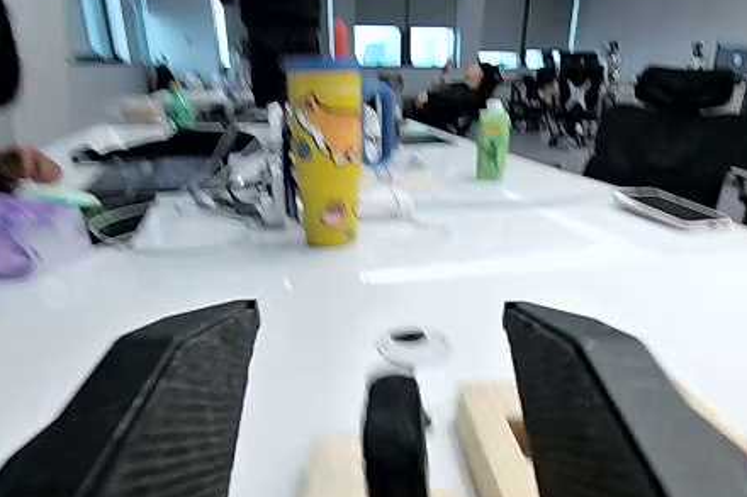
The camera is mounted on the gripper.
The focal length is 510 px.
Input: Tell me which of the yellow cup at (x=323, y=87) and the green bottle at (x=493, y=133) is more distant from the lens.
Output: The green bottle
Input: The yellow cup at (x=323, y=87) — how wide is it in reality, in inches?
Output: Approx. 3.2 in
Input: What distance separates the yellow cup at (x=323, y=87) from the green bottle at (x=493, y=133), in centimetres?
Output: Approx. 49.2 cm
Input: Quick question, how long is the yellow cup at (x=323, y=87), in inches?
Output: Approx. 8.3 in
